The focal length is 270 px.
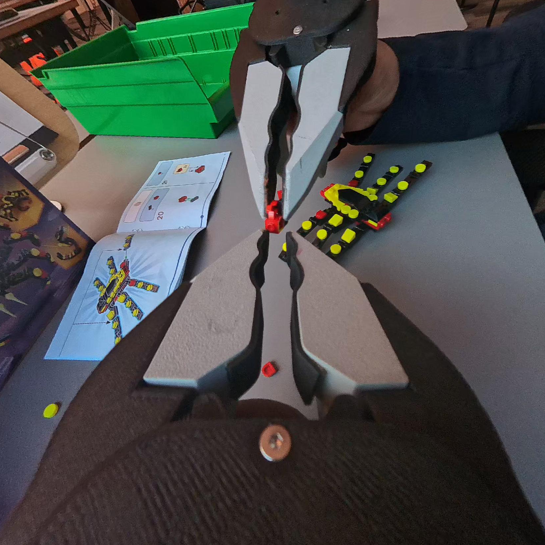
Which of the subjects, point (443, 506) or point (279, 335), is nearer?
point (443, 506)

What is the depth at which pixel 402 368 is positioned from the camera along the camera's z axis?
2.67 inches

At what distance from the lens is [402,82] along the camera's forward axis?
0.761ft

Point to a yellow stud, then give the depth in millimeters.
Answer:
[51, 410], 188 millimeters

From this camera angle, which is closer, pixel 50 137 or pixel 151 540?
pixel 151 540

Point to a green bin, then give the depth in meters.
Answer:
[140,90], 0.336 meters

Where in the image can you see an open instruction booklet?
[154,248]

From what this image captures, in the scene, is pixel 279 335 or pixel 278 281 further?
pixel 278 281

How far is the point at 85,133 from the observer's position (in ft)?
1.54

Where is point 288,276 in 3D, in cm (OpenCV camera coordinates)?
(1.4, 0.3, 21.4)

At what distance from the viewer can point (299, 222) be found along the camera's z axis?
245 mm

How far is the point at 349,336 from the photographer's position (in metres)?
0.08

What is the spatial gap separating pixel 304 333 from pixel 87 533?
0.179ft

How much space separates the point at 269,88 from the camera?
6.10 inches

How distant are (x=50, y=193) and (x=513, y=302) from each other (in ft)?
1.69

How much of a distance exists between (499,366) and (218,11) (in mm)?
570

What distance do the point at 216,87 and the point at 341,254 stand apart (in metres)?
0.45

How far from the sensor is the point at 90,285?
0.24 meters

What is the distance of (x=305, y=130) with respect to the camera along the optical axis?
141 millimetres

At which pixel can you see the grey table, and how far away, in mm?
(459,283), 183 mm

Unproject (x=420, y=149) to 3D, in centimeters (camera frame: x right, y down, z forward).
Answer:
(15.7, -13.1, 27.0)
